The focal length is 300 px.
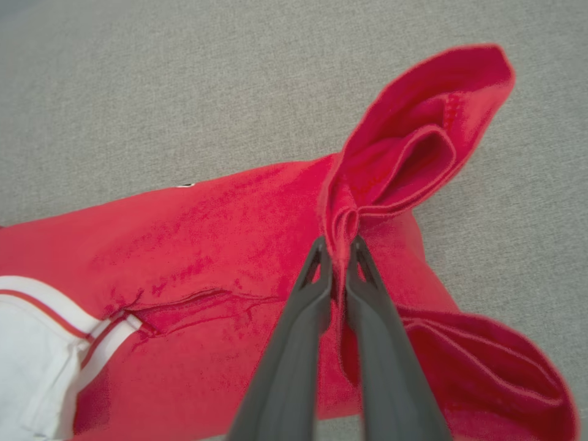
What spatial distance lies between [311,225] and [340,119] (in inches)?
3.04

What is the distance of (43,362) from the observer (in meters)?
0.190

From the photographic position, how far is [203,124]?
22.4cm

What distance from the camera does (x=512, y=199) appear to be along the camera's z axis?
16.6 centimetres

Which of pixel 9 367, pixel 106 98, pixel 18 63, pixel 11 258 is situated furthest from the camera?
pixel 18 63

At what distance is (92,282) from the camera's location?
0.645 ft

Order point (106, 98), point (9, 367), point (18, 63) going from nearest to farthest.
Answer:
point (9, 367), point (106, 98), point (18, 63)

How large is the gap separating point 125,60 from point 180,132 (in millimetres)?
97

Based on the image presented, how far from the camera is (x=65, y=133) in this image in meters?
0.253

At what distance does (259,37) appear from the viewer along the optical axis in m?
0.236

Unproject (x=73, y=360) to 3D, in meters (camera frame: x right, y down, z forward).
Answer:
(-0.126, 0.080, 0.183)

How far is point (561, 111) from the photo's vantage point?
0.559ft

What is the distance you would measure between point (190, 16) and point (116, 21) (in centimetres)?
7.9

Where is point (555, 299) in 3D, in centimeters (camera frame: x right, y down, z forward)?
(14.6, 4.5, 15.3)

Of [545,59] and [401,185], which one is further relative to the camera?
[545,59]

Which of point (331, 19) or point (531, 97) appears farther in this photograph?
point (331, 19)

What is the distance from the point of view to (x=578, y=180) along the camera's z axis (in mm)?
160

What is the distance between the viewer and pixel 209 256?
0.614 ft

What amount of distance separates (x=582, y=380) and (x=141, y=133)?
12.67 inches

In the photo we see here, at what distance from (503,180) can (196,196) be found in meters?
0.190

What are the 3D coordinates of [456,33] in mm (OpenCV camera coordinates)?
(114, -132, 200)

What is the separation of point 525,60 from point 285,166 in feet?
0.580
